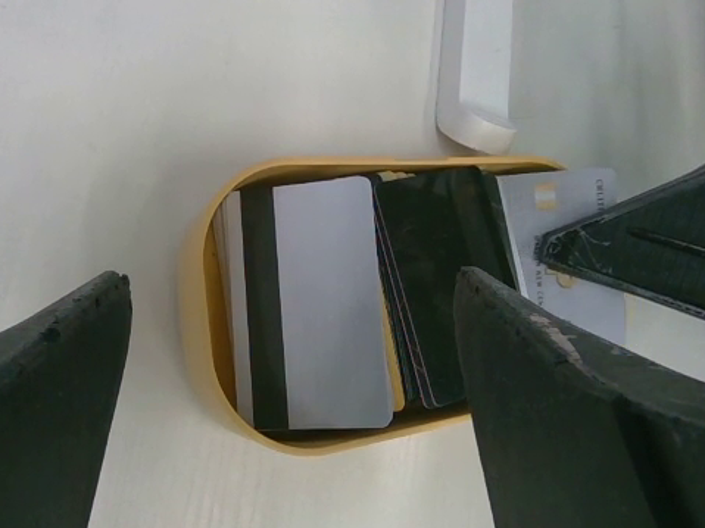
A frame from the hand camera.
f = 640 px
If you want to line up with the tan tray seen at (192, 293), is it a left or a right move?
Left
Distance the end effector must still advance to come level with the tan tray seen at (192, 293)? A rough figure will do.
Approximately 4 cm
